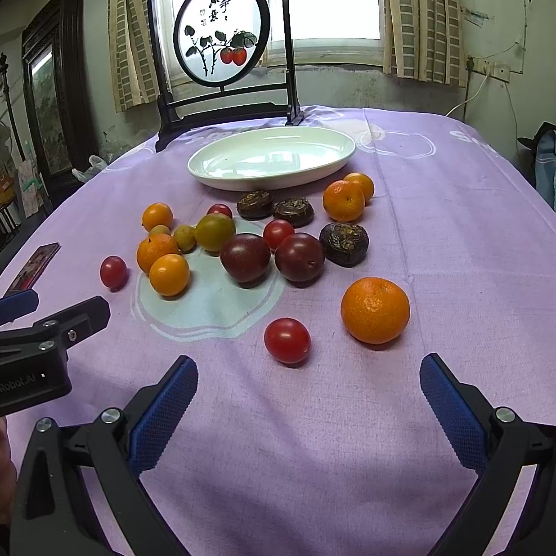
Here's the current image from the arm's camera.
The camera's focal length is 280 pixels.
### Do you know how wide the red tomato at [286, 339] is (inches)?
1.2

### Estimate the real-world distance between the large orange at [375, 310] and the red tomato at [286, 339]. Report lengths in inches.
2.2

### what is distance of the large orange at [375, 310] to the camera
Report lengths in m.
0.166

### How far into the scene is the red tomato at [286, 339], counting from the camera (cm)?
16.5

